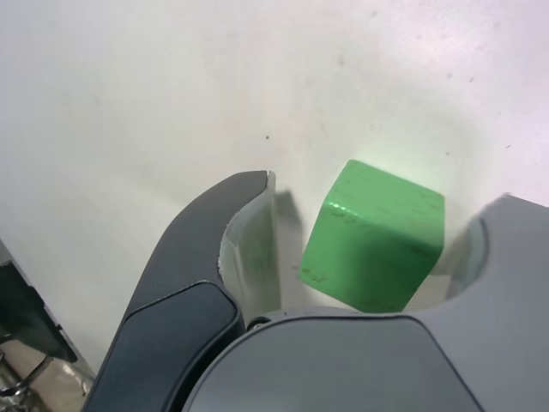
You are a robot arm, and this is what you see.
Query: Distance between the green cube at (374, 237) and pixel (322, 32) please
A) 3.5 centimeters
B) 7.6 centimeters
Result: B) 7.6 centimeters
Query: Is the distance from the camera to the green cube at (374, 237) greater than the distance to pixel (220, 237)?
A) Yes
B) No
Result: A) Yes
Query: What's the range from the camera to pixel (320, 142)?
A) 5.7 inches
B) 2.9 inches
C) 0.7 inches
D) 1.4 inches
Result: A) 5.7 inches
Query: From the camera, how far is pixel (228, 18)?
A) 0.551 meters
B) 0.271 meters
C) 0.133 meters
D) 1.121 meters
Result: C) 0.133 meters
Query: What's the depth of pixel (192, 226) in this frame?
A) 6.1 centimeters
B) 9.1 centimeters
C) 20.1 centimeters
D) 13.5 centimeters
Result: B) 9.1 centimeters
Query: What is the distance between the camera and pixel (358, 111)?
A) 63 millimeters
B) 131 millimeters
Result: B) 131 millimeters
